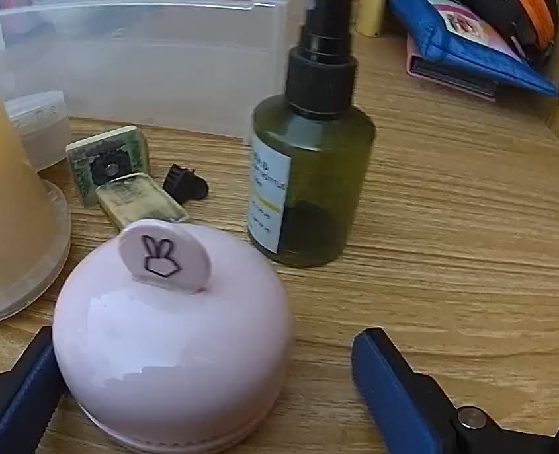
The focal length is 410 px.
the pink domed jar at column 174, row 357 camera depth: 0.076m
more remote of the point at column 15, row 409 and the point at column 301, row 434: the point at column 301, row 434
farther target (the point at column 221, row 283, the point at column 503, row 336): the point at column 503, row 336
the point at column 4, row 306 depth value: 0.108m
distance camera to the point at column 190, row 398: 0.076m
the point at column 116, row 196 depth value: 0.155m
